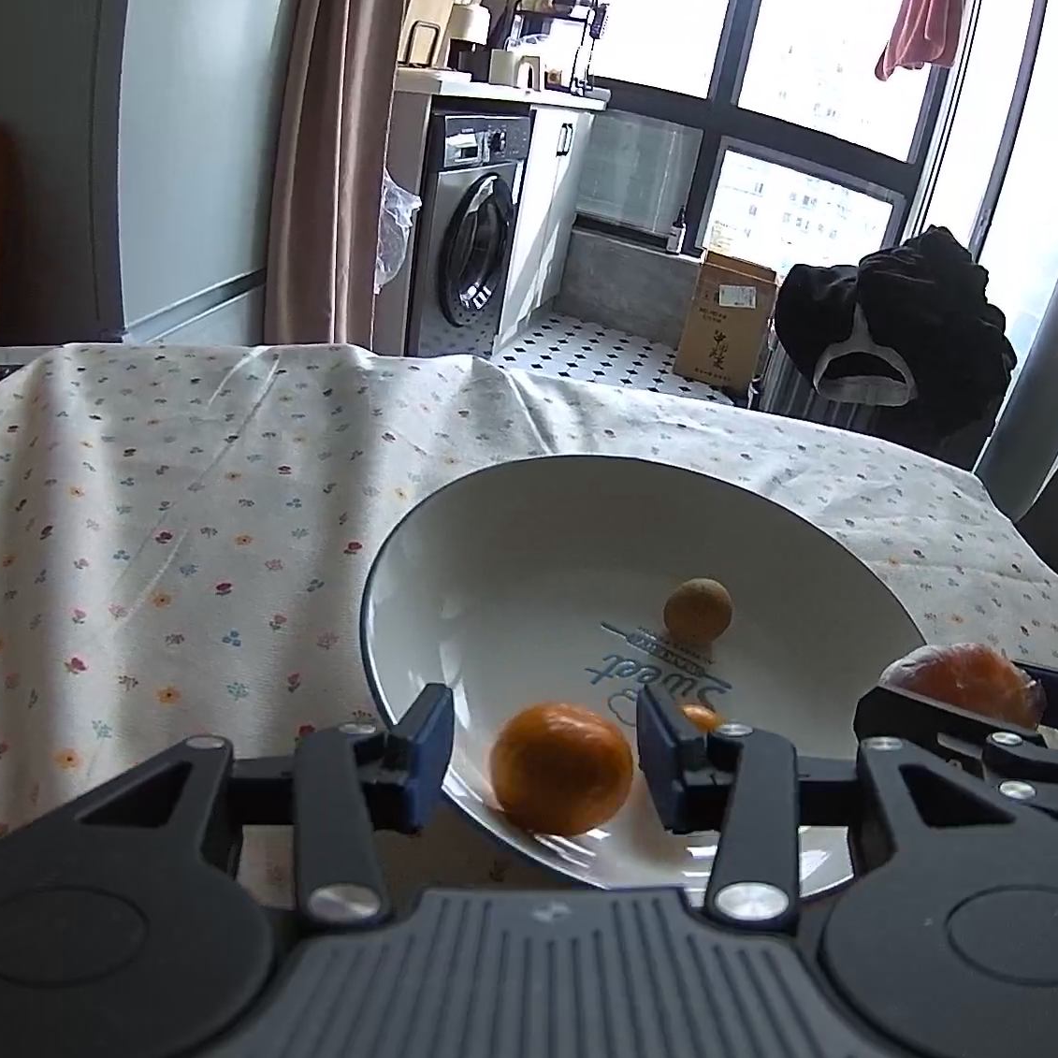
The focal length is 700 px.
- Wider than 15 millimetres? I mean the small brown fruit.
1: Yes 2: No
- 1
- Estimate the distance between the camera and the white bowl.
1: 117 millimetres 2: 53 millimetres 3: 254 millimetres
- 3
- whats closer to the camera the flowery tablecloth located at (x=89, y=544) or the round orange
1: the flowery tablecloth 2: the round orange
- 2
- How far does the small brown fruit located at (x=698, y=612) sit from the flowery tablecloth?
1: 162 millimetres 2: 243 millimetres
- 2
